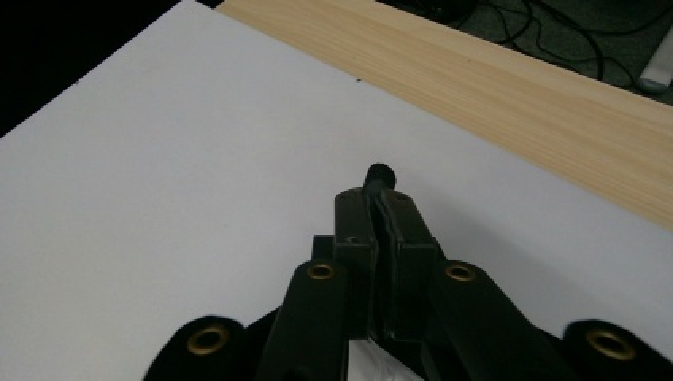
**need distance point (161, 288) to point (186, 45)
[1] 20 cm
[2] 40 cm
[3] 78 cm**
[1] 20 cm

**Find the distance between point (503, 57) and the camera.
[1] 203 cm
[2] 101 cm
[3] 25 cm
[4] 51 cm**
[3] 25 cm

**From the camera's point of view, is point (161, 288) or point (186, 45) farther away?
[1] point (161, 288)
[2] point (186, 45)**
[2] point (186, 45)

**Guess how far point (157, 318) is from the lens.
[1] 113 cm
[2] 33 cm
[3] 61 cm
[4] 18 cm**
[4] 18 cm

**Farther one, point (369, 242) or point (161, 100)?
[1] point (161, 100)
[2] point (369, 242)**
[1] point (161, 100)

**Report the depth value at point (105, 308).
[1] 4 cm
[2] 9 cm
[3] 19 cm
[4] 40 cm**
[3] 19 cm

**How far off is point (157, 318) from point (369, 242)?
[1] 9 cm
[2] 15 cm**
[2] 15 cm

